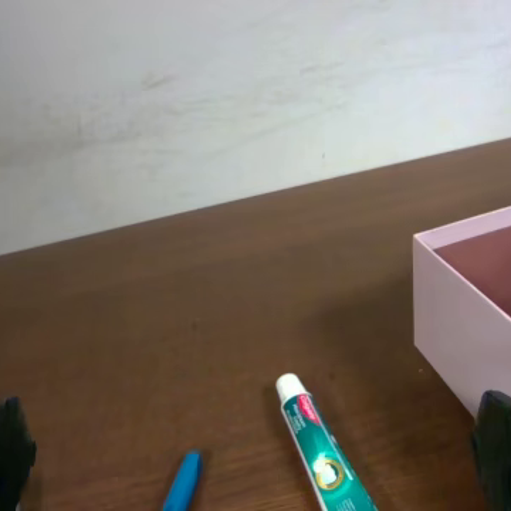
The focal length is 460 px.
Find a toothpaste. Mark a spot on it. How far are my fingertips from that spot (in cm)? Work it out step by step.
Where the fingertips would meet: at (250, 420), depth ≈ 9.5 cm
Toothpaste: at (347, 487), depth ≈ 23.4 cm
Ahead = object depth - fingertip depth = 23.4 - 9.5 = 13.9 cm
Right of the fingertips ≈ 4.8 cm
Down from the fingertips ≈ 8.4 cm
Total distance = sqrt(ahead^2 + right^2 + down^2) = sqrt(13.9^2 + 4.8^2 + 8.4^2) = 16.9 cm
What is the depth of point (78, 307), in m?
0.46
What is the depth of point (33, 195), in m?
0.57
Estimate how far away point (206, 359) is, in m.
0.36
